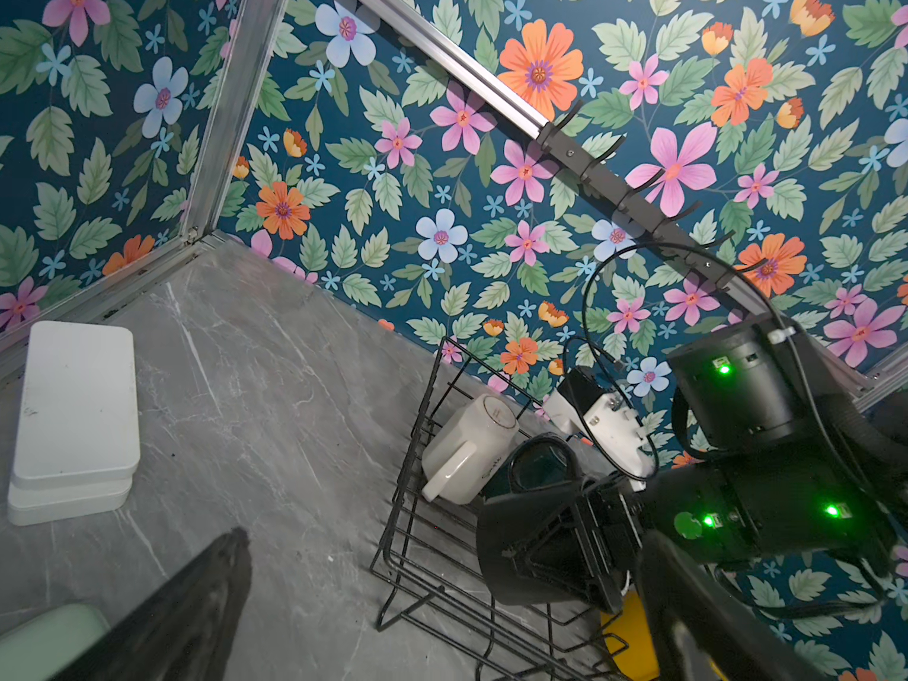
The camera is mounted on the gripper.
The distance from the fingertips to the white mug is 35 centimetres.
